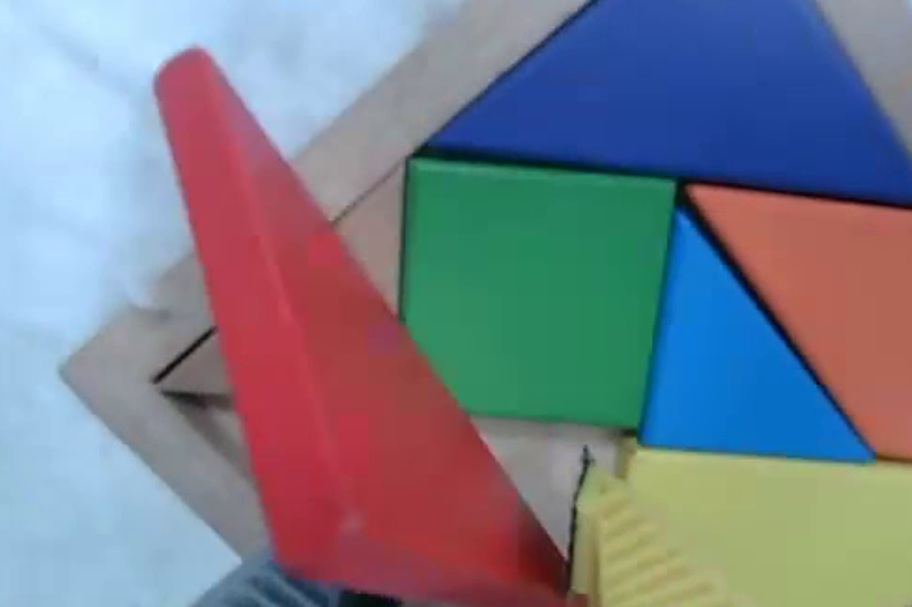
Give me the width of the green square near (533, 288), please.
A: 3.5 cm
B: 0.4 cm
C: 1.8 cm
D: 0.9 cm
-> A
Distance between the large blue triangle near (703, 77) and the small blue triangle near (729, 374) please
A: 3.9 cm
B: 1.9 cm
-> A
